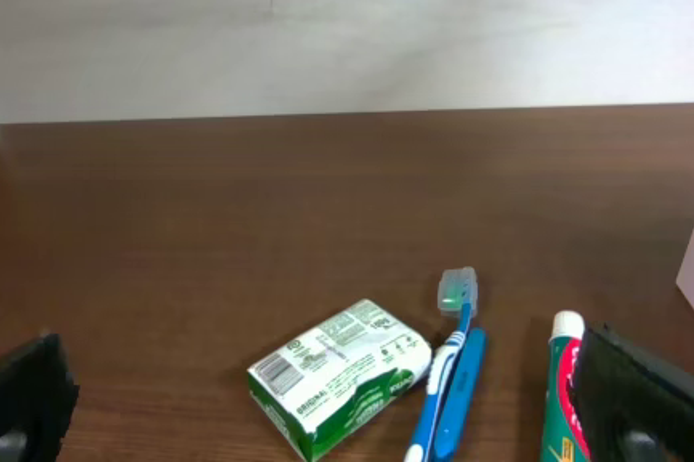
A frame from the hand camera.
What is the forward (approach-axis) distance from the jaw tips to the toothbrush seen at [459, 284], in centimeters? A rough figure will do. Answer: about 20 centimeters
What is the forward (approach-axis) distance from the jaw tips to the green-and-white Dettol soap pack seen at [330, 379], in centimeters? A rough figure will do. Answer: about 11 centimeters
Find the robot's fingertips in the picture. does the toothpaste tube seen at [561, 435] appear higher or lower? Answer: lower
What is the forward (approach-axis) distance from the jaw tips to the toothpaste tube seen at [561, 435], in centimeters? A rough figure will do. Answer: about 9 centimeters
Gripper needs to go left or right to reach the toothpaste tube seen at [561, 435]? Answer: right
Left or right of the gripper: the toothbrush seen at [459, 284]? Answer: right
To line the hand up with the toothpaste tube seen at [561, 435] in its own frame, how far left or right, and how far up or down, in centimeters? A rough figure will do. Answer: right: 11 centimeters and down: 14 centimeters
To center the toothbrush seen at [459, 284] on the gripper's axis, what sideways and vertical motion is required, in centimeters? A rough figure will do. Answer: right: 8 centimeters and down: 14 centimeters
